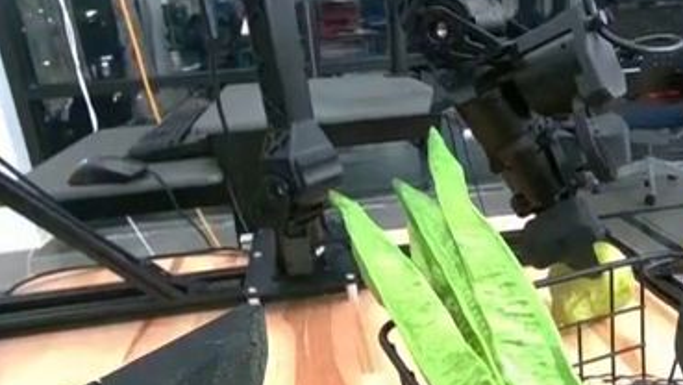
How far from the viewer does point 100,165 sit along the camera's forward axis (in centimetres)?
100.4

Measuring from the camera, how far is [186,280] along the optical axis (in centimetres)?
69.0

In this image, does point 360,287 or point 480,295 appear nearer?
point 480,295

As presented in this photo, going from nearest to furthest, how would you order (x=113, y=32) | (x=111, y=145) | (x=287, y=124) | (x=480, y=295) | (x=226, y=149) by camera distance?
(x=480, y=295) < (x=287, y=124) < (x=226, y=149) < (x=111, y=145) < (x=113, y=32)

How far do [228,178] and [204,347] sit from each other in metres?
0.92

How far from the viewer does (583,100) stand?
465 mm

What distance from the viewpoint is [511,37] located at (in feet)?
1.59

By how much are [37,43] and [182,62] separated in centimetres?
75.8

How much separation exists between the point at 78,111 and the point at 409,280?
146.50 inches

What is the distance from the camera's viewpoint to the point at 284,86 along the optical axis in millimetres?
624

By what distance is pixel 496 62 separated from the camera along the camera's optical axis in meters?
0.49

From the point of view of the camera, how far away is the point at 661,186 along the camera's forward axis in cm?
331.5

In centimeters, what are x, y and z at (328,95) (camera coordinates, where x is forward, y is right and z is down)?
(126.0, -2.2, -19.8)

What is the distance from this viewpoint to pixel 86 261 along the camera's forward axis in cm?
80.3

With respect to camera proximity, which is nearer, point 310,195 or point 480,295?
point 480,295

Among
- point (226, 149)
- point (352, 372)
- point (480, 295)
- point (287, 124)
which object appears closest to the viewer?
point (480, 295)

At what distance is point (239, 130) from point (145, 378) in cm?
92.2

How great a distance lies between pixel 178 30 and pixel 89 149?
2519 mm

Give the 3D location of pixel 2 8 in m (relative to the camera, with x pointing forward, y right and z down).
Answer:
(3.437, -1.751, -0.956)

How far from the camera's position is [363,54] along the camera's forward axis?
10.695 feet

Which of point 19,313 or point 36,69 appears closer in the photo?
point 19,313

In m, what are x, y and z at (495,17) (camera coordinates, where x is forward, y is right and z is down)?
(0.487, 0.127, -0.144)

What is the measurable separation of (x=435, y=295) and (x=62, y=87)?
375.2 cm
